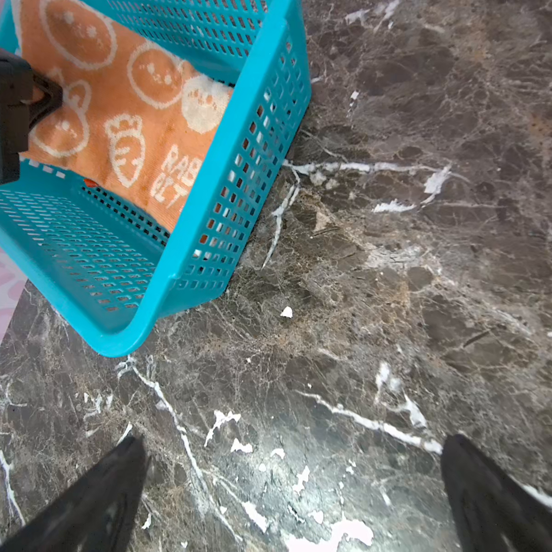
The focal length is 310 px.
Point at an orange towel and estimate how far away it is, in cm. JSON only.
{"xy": [129, 131], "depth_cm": 27.4}
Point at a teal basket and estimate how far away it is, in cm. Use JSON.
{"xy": [117, 273], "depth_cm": 26.0}
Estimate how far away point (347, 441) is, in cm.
21.9
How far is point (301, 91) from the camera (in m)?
0.24
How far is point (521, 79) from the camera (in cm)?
20.2
